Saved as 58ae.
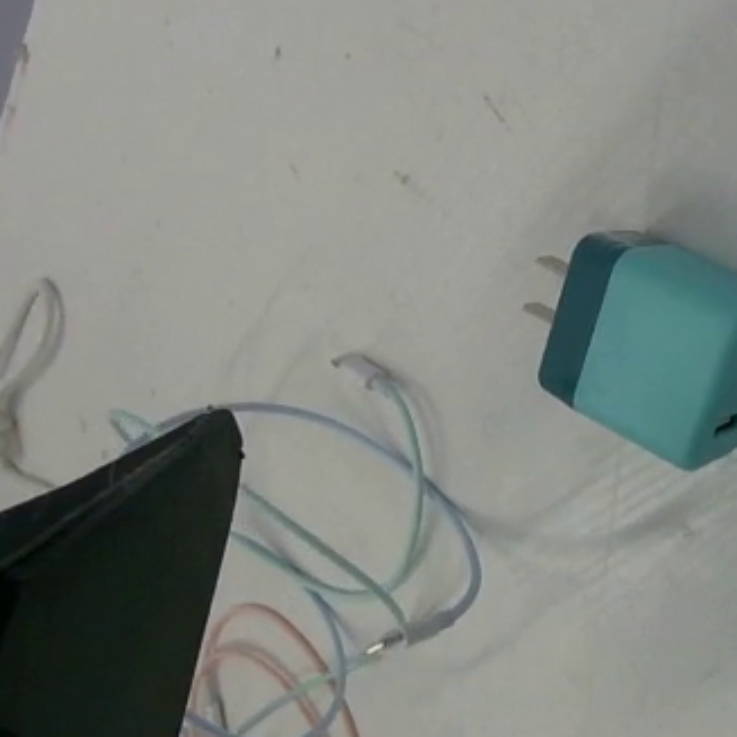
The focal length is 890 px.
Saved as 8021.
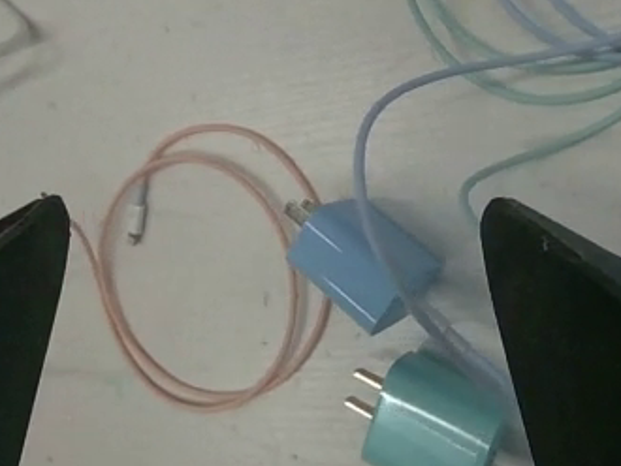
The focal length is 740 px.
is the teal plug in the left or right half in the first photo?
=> right
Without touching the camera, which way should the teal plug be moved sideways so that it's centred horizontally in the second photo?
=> left
